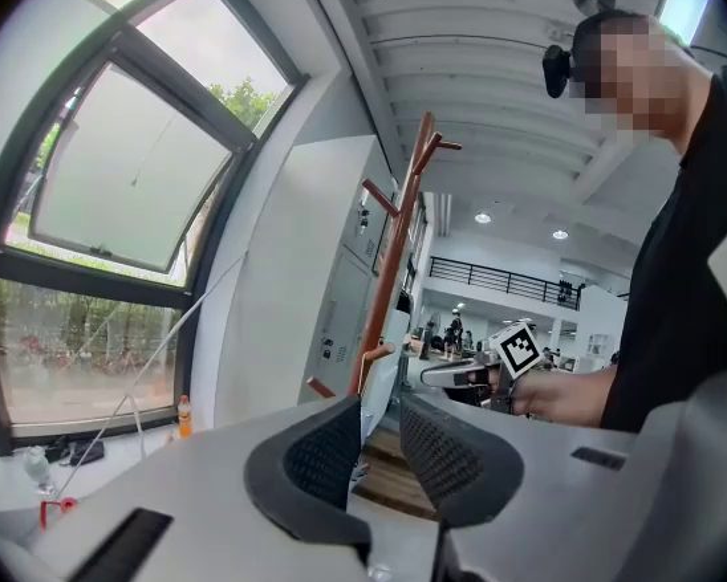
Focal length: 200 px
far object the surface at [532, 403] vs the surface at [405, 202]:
the surface at [405, 202]
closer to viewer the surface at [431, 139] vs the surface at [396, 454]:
the surface at [431, 139]
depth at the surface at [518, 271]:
438 cm
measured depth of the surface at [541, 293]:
420 cm
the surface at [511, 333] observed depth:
26 cm
